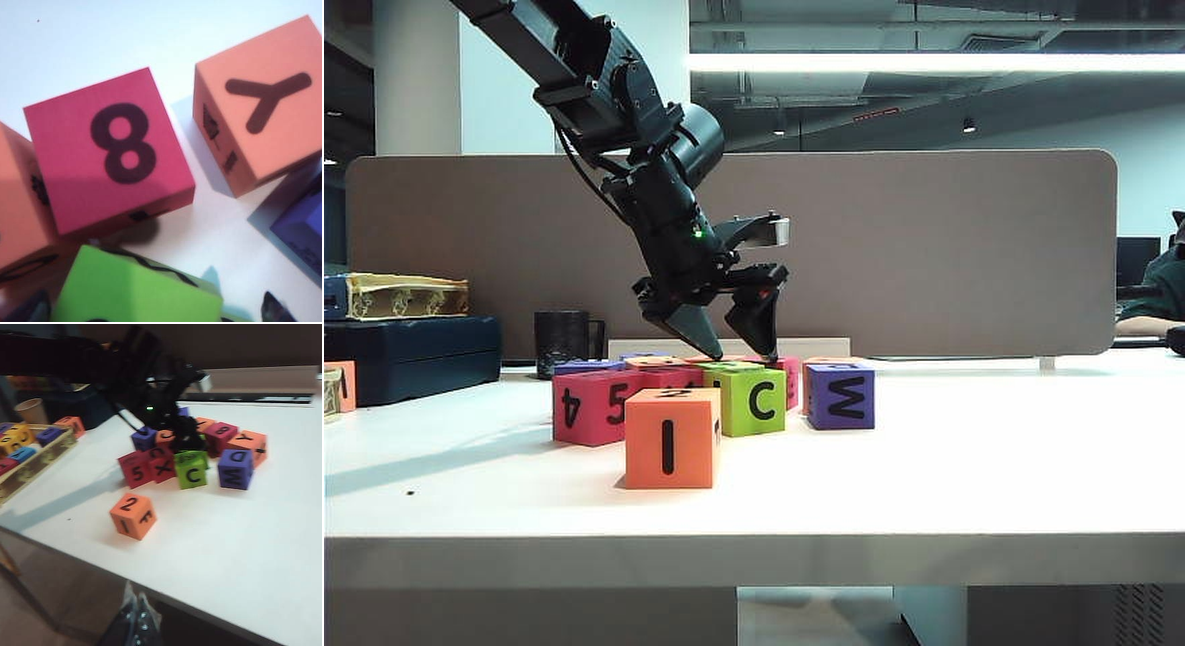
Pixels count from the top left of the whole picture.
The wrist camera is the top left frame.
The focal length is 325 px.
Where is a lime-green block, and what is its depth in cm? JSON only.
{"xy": [138, 302], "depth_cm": 10.6}
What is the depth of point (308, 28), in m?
0.13
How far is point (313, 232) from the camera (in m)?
0.12
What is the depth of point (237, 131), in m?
0.12
